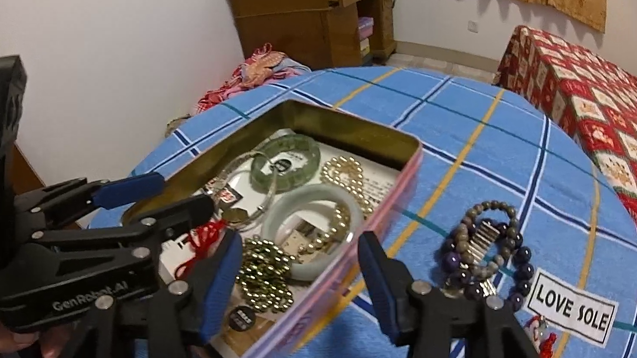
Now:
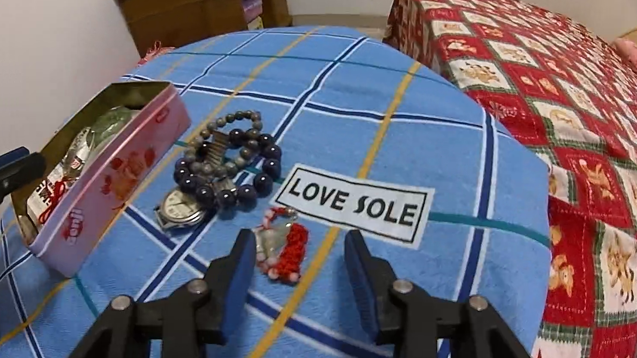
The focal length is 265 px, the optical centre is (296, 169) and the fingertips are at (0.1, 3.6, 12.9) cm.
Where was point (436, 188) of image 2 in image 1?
[619, 302]
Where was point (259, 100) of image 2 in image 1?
[488, 179]
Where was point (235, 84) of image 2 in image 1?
[455, 149]
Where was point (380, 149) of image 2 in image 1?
[591, 263]
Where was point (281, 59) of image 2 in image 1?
[489, 127]
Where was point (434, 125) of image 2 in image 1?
[619, 244]
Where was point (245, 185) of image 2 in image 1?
[515, 292]
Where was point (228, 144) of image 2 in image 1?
[492, 240]
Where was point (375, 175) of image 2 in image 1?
[589, 287]
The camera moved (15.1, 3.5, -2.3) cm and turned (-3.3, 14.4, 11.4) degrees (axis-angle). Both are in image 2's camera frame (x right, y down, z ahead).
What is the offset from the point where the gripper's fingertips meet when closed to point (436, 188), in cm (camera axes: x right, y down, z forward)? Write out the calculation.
Same point in image 1: (619, 302)
Lens distortion: too large to triangulate
Depth by eye ≈ 13.5 cm
Right of the camera ≈ 7.9 cm
Down from the camera ≈ 1.1 cm
Offset = (right, down, depth) - fingertips = (7.9, 1.1, 13.5) - (0.1, 3.6, 12.9) = (7.8, -2.5, 0.6) cm
Between the fingers? no
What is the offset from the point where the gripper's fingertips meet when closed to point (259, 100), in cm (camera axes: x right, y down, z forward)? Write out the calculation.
Same point in image 1: (488, 179)
Lens distortion: too large to triangulate
Depth by eye ≈ 24.3 cm
Right of the camera ≈ -3.5 cm
Down from the camera ≈ -6.6 cm
Offset = (right, down, depth) - fingertips = (-3.5, -6.6, 24.3) - (0.1, 3.6, 12.9) = (-3.6, -10.2, 11.4) cm
Between the fingers? no
